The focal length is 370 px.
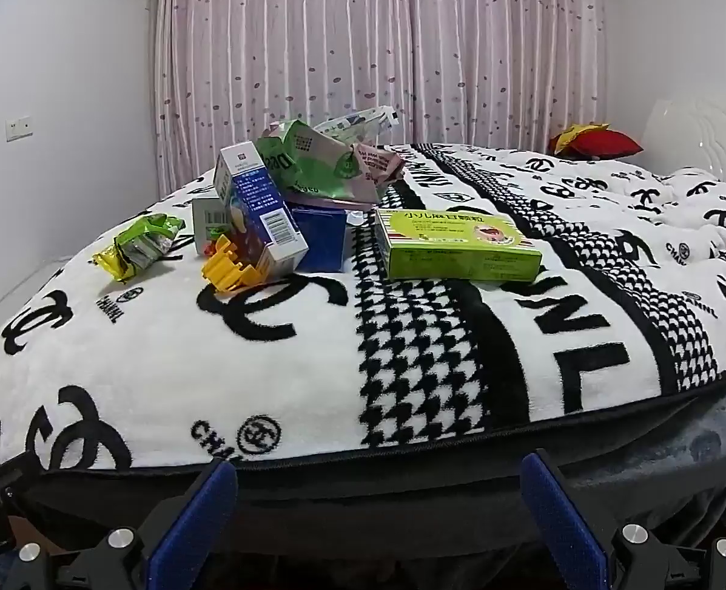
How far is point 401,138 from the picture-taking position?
226.6 centimetres

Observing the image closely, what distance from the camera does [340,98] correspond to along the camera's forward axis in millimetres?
2170

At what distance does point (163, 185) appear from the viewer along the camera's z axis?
228.7cm

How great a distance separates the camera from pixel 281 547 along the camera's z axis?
0.816 ft

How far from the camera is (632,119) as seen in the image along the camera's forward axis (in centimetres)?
175.8

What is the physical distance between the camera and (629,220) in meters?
0.574

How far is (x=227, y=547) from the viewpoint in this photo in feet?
0.839

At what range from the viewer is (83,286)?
34.3cm

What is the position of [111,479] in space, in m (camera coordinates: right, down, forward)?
(-0.169, 0.112, 0.181)

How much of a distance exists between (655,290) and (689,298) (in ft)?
0.141

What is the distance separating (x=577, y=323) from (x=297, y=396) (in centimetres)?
21.2

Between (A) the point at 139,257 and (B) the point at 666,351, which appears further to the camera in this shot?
(A) the point at 139,257

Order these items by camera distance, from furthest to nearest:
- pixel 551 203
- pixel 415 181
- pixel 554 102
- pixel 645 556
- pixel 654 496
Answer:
pixel 554 102
pixel 415 181
pixel 551 203
pixel 654 496
pixel 645 556

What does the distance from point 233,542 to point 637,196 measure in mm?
1171

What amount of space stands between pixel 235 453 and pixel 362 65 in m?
2.436

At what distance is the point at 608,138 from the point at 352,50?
160.1cm

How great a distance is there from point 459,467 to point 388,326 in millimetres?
104

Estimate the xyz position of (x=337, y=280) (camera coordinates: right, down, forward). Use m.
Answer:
(-0.021, -0.012, 0.303)

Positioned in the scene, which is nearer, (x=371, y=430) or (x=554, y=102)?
(x=371, y=430)

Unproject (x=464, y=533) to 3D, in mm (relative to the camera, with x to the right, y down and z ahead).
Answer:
(76, 177, 231)

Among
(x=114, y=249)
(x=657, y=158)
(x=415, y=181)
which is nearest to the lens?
(x=114, y=249)

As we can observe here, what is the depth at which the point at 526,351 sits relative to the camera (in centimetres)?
23.0
